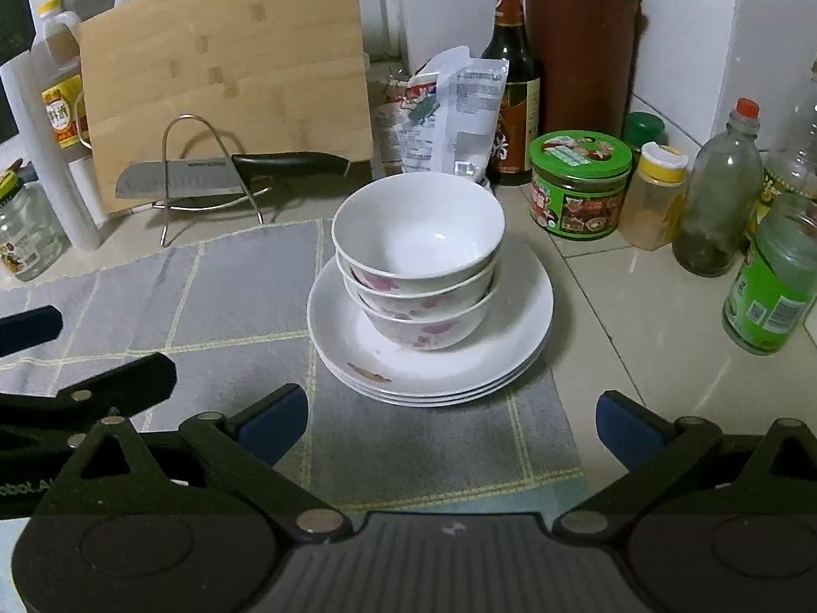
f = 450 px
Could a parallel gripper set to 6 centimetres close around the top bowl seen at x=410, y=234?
No
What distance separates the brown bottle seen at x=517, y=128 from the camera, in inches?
18.1
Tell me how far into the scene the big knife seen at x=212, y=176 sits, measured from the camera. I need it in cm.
43.5
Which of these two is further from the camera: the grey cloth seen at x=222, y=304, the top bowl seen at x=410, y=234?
grey cloth
